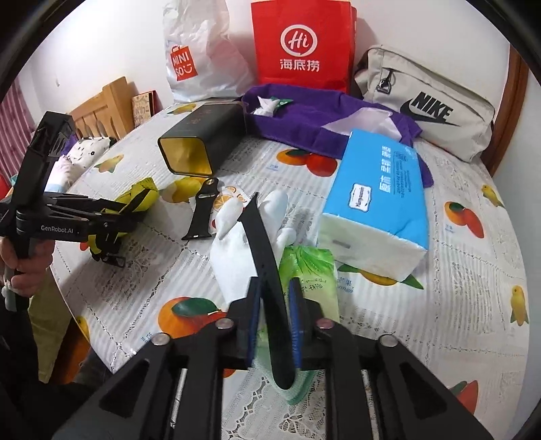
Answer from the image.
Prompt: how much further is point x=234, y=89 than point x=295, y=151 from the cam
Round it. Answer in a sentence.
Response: With point x=295, y=151 set to zero depth, point x=234, y=89 sits at 15 centimetres.

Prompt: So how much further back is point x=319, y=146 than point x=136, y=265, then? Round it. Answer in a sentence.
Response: Behind point x=136, y=265, at a greater camera distance, sits point x=319, y=146, by 9 centimetres.

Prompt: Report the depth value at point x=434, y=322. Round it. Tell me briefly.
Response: The camera is separated from point x=434, y=322 by 13 centimetres.

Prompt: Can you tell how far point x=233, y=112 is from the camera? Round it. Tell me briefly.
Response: Measured from the camera, point x=233, y=112 is 26 centimetres away.

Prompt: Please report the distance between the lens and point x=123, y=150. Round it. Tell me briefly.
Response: The scene depth at point x=123, y=150 is 35 centimetres.

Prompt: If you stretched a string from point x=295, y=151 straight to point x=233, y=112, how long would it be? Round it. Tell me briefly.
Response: From point x=295, y=151 to point x=233, y=112 it is 11 centimetres.

